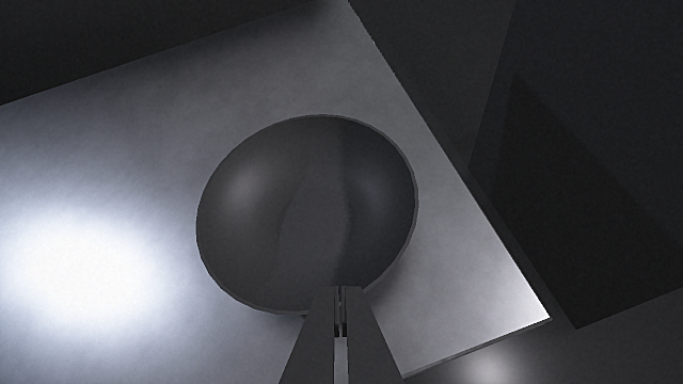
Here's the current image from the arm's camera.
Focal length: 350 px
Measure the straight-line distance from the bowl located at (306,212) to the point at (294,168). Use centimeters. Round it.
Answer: 5 centimeters
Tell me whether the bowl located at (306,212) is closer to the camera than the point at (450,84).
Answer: yes
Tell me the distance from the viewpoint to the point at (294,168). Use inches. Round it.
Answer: 15 inches
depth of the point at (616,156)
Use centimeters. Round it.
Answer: 60 centimeters
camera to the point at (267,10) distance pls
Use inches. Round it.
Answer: 26 inches
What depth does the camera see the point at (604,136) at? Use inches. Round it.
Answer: 24 inches
